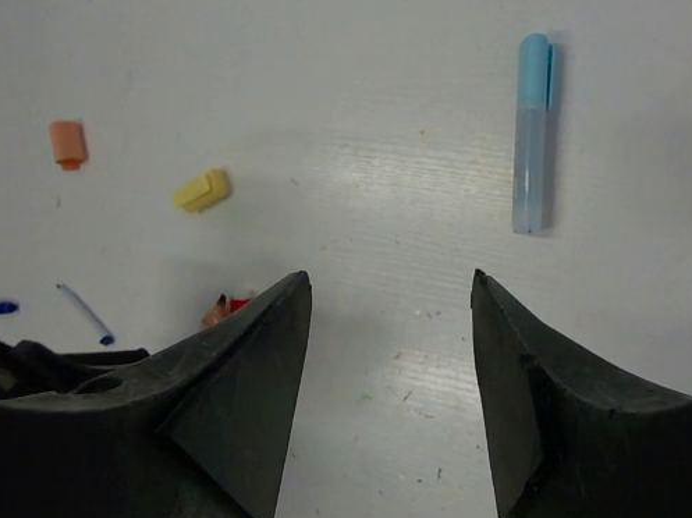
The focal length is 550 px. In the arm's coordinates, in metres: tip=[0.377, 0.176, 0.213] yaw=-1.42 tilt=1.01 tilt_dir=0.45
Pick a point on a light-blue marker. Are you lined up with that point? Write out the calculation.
Light-blue marker: pixel (538, 53)
Spot straight below the gripper: (546, 270)
Offset right in the image: about 0.002 m
Offset up in the image: about 0.125 m
Image right, in the arm's axes = (cos(yaw), sin(yaw)) = (cos(-1.42), sin(-1.42)) = (0.150, -0.989)
Image up, in the arm's axes = (-sin(yaw), cos(yaw)) = (0.989, 0.150)
Move = offset right * image right + offset up * image up = 0.002 * (0.150, -0.989) + 0.125 * (0.989, 0.150) = (0.124, 0.017) m
Goal = tip + move = (0.377, 0.176) + (0.124, 0.017) = (0.501, 0.193) m
Length of the move = sqrt(0.124^2 + 0.017^2) = 0.125 m
Lined up (within 0.02 m)? 0.125 >= 0.02, so no
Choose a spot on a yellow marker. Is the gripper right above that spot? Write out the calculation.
Yellow marker: pixel (209, 187)
Spot straight below the gripper: (546, 270)
Offset right in the image: about -0.253 m
Offset up in the image: about 0.061 m
Image right, in the arm's axes = (cos(yaw), sin(yaw)) = (cos(-1.42), sin(-1.42)) = (0.150, -0.989)
Image up, in the arm's axes = (-sin(yaw), cos(yaw)) = (0.989, 0.150)
Move = offset right * image right + offset up * image up = -0.253 * (0.150, -0.989) + 0.061 * (0.989, 0.150) = (0.022, 0.259) m
Goal = tip + move = (0.377, 0.176) + (0.022, 0.259) = (0.399, 0.435) m
Length of the move = sqrt(0.022^2 + 0.259^2) = 0.260 m
Lined up (within 0.02 m)? 0.260 >= 0.02, so no
